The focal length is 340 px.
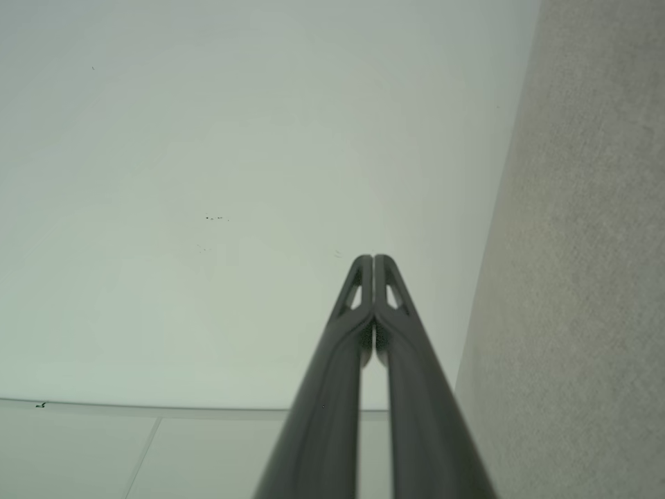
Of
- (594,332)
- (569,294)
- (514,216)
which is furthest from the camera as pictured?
(514,216)

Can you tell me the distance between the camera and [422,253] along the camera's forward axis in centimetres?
60.5

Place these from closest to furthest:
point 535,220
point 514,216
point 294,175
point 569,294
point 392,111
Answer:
point 569,294, point 535,220, point 514,216, point 392,111, point 294,175

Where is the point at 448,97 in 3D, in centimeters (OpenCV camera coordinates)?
(16.9, -22.3, 47.3)

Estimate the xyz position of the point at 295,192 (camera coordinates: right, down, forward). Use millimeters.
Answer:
(-62, -97, 578)

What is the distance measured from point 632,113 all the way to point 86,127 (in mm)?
690

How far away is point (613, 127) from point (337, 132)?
39.9cm

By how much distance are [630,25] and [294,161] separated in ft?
1.491

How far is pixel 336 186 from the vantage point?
562mm

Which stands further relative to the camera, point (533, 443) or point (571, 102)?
point (533, 443)

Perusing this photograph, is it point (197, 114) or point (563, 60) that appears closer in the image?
point (563, 60)

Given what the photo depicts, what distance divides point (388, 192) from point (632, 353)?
1.416 feet

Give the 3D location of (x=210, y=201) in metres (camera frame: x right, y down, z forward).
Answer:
(-0.209, -0.084, 0.607)

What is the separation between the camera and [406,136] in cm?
50.7

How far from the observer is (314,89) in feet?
1.616

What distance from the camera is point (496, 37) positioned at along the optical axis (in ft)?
1.407

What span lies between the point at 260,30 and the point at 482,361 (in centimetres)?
52.3

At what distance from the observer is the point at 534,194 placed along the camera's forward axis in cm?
25.7

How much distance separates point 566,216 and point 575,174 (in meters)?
0.028

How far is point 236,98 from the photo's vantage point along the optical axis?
513 millimetres

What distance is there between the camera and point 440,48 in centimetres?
44.6

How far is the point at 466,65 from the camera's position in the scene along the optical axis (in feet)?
1.478

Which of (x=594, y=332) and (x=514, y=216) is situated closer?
(x=594, y=332)
